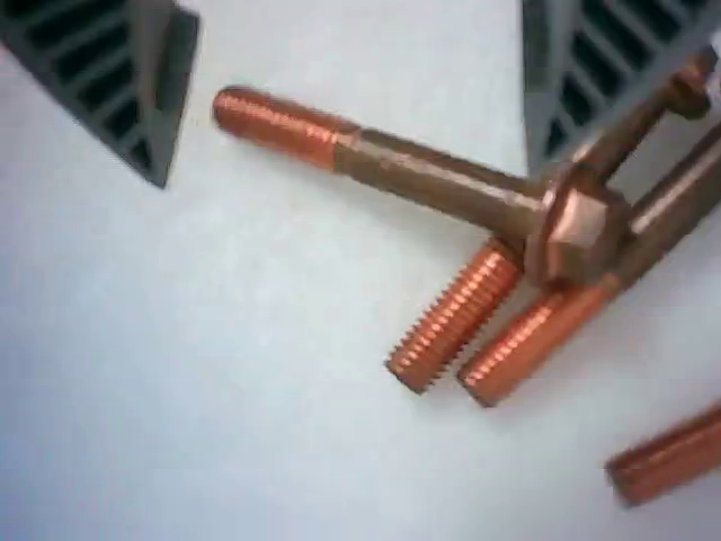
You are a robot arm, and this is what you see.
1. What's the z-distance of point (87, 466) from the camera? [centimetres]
21.0 centimeters
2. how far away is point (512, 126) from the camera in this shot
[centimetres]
18.0 centimeters
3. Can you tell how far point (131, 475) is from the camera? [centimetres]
21.2 centimeters
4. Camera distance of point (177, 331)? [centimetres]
19.6 centimeters
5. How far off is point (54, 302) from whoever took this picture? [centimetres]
19.1 centimeters
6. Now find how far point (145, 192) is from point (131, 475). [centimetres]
11.8 centimeters
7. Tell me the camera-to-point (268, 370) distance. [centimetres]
20.3 centimeters
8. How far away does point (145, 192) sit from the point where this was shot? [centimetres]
18.1 centimeters
